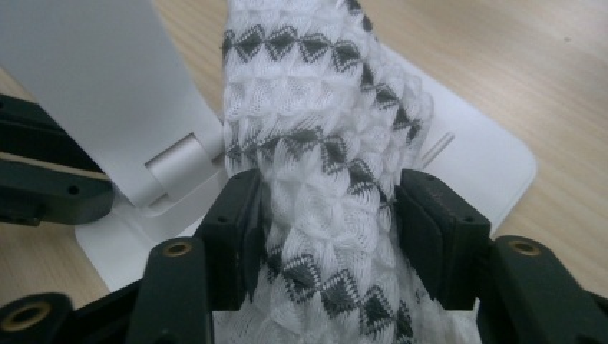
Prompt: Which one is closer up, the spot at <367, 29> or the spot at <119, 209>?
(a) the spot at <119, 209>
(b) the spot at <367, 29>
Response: (b) the spot at <367, 29>

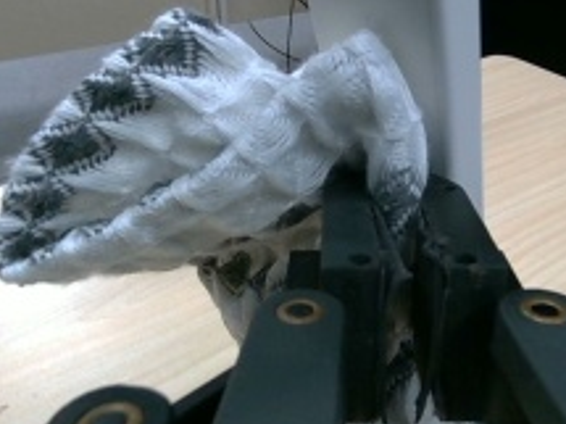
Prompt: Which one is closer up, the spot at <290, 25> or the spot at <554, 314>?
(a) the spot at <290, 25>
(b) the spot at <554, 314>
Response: (b) the spot at <554, 314>

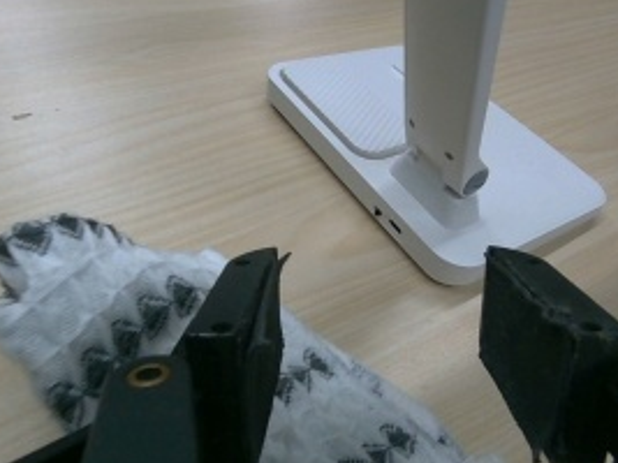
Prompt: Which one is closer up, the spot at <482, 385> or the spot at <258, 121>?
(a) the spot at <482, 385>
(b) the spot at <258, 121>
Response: (a) the spot at <482, 385>

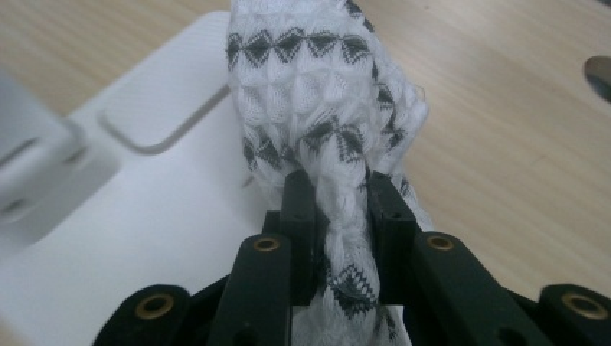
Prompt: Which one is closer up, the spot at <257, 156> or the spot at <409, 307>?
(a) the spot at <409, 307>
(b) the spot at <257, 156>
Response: (a) the spot at <409, 307>

